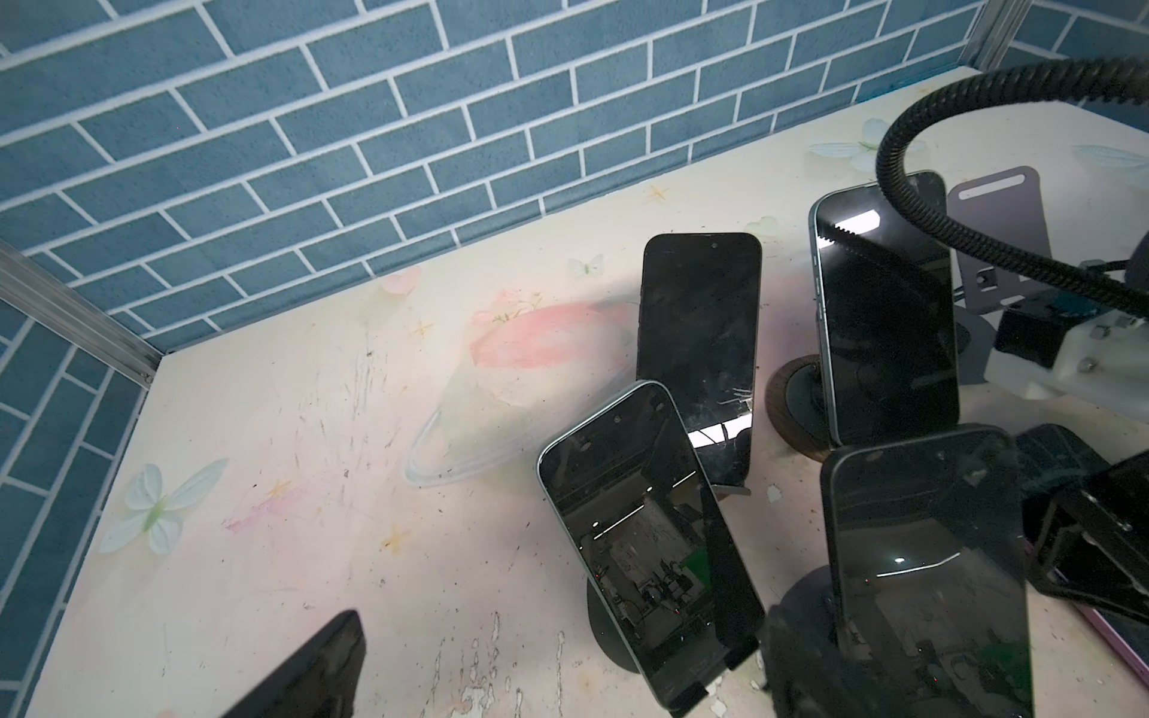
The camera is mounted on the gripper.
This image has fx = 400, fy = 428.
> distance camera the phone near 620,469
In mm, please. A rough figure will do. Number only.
183
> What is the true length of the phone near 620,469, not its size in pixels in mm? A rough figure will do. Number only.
146
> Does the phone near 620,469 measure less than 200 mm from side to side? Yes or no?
yes
